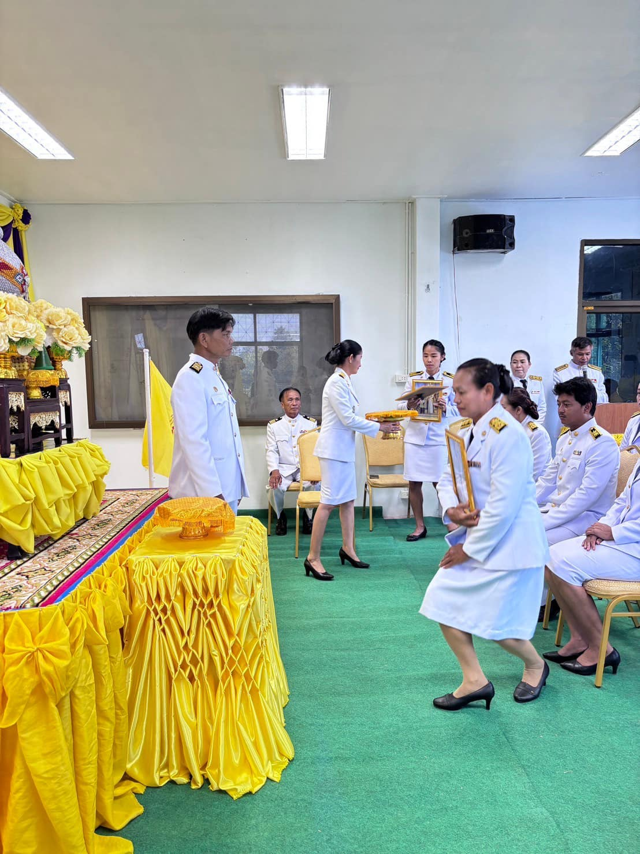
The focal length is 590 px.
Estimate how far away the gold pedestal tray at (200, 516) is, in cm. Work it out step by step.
Opposite edges: (157, 516), (235, 516)
Actual size: about 29.9 cm
Apparent size = 235 - 157 = 78 px
Depth = focal length * actual size / apparent size = 590 * 29.9 / 78 = 226.2 cm
